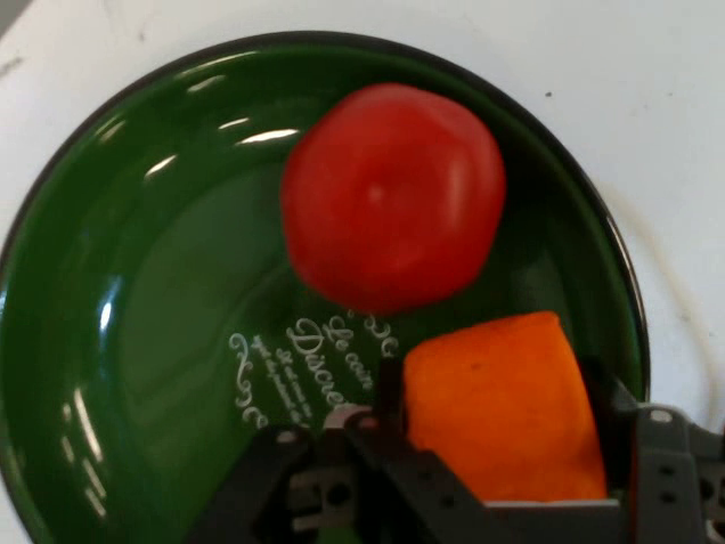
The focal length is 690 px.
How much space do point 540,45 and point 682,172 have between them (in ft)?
0.22

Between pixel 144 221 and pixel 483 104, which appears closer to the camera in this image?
pixel 483 104

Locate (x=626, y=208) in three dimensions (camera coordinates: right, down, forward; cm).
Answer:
(9.4, -2.3, 24.6)

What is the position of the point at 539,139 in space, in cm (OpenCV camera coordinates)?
(5.6, -4.2, 21.8)

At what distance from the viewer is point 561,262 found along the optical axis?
23.3cm

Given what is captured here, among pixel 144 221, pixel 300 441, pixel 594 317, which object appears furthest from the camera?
pixel 144 221

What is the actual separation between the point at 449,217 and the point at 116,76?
0.528 ft

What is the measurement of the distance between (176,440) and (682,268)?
0.19m

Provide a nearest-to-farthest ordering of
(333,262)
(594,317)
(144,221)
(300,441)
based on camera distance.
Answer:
(300,441)
(333,262)
(594,317)
(144,221)

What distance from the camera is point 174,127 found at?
248 millimetres

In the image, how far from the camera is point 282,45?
0.23m

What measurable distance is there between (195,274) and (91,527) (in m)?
0.10

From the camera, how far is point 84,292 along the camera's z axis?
0.26 meters

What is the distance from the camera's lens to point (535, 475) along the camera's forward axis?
0.15 meters

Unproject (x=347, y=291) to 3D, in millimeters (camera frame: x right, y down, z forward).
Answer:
(-5, 6, 202)

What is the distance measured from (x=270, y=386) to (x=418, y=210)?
0.349 ft

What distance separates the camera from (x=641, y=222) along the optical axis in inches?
9.67

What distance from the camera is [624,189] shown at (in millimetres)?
247

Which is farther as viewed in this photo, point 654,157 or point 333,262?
point 654,157

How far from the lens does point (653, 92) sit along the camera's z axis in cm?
24.7

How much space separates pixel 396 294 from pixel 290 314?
0.07 m

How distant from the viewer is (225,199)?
0.26m
